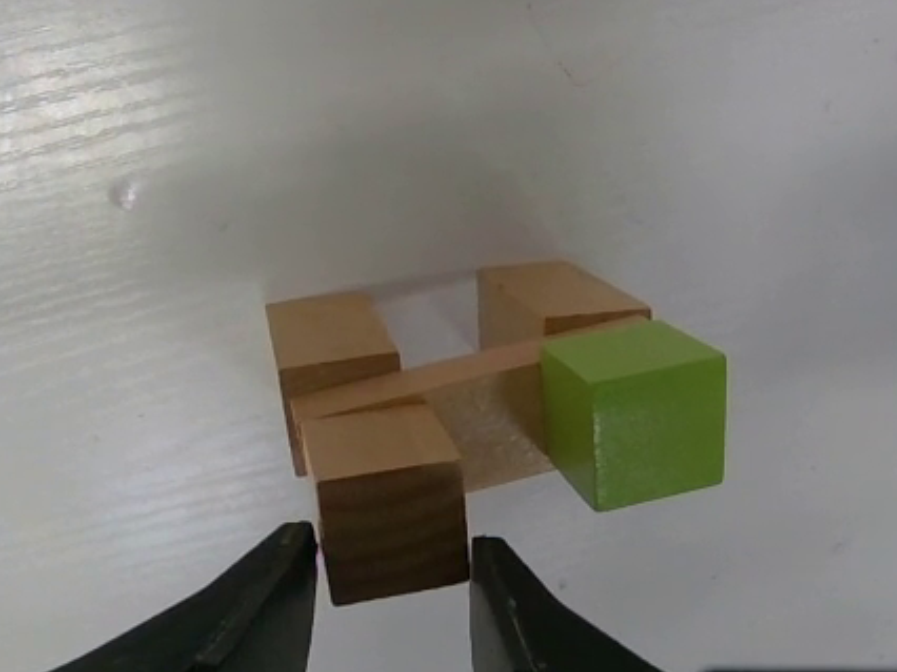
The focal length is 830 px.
Which side of the long tan wooden block located at (x=329, y=340), left or right from the camera's view, is farther from the lime green block located at (x=634, y=394) for a hand to reach in?
Left.
Where would you grab the lime green block located at (x=634, y=394), its left or right side, to pull it out toward the nearest side edge of the image?
Right.
